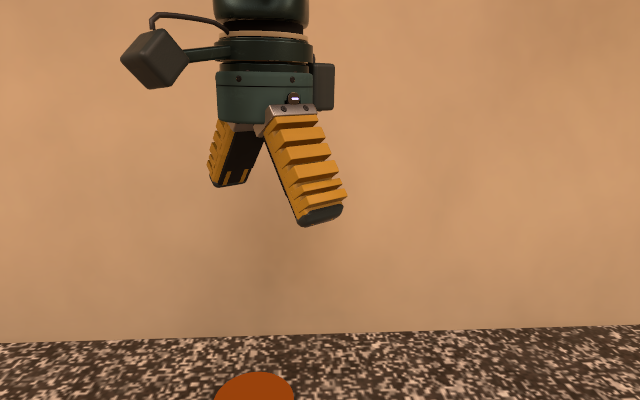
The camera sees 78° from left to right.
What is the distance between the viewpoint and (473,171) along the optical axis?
2.178 ft

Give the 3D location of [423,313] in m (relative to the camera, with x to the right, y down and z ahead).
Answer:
(0.193, 0.211, 0.737)

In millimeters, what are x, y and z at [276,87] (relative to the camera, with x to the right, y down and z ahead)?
(-29, -74, 259)

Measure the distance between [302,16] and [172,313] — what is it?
0.60 meters

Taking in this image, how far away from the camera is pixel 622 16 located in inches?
23.97

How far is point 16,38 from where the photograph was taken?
1.833 feet

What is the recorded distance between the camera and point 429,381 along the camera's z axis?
0.38 m

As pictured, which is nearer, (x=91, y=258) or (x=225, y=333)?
(x=91, y=258)

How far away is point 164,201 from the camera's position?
25.24 inches

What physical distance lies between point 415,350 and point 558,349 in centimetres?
15.8

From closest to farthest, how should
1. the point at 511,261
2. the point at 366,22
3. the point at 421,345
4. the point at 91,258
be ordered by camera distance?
the point at 421,345, the point at 366,22, the point at 91,258, the point at 511,261

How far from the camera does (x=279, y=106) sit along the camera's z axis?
0.26 meters

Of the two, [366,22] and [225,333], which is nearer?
[366,22]

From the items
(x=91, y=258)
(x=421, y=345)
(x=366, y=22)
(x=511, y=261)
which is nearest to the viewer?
(x=421, y=345)

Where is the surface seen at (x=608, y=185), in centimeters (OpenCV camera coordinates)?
(50.2, -2.5, 68.9)

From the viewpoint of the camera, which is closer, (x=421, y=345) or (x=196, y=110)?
(x=421, y=345)

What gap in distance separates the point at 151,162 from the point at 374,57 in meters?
0.38

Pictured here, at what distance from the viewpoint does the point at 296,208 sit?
0.26 metres

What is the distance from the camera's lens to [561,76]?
0.63 metres

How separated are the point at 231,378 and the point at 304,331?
1.178ft

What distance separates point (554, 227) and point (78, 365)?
2.420 ft

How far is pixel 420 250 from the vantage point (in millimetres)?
699

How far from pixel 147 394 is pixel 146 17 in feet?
1.61
